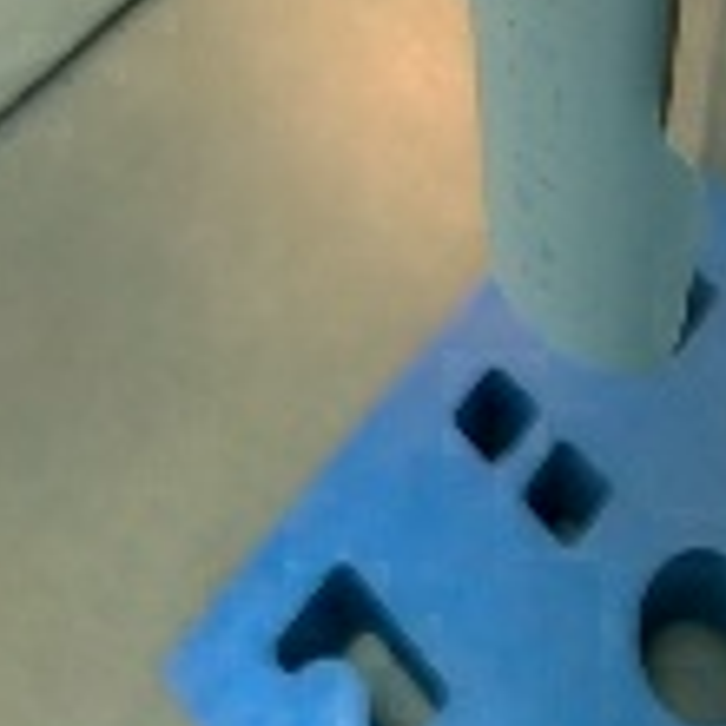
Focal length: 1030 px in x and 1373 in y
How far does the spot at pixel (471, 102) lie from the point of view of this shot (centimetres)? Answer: 48.3 cm.
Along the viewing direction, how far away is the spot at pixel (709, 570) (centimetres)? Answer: 33.9 cm.
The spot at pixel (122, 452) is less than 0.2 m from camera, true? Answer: Nope.
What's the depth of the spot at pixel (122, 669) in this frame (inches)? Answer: 16.0 in.
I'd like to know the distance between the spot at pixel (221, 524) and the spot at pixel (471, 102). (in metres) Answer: 0.185 m.
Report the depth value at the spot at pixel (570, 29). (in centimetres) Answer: 12.5 cm.
